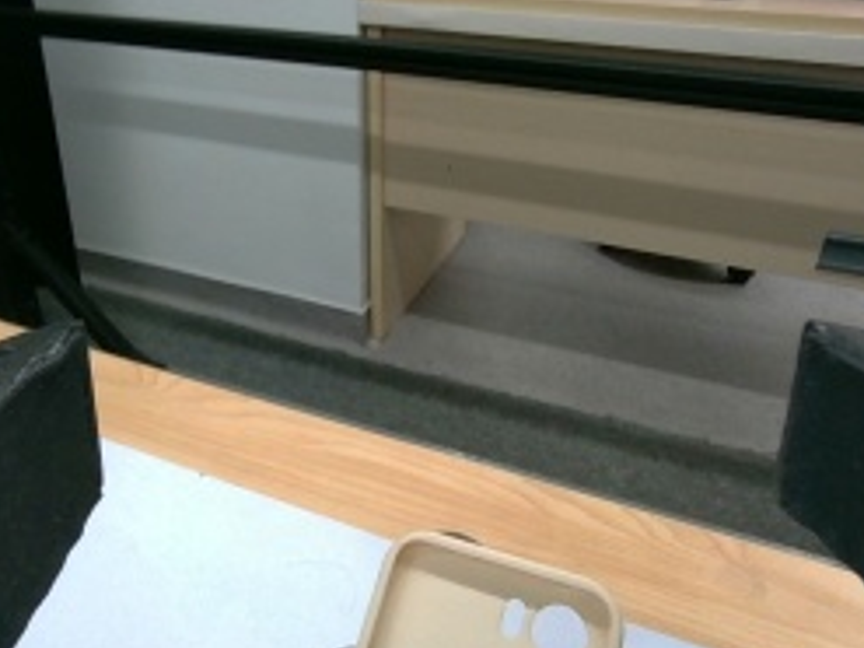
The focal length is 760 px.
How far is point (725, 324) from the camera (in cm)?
177.8
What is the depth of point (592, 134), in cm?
128.8
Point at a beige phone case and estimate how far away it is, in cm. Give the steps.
Location: (491, 635)
Endpoints: (365, 628), (620, 628)
Span in the image = 620 - 365 = 255 px
Physical span ≈ 8.4 cm
Depth = focal length * physical span / span in the image = 760 * 8.4 / 255 = 25.0 cm
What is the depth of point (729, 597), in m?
0.389
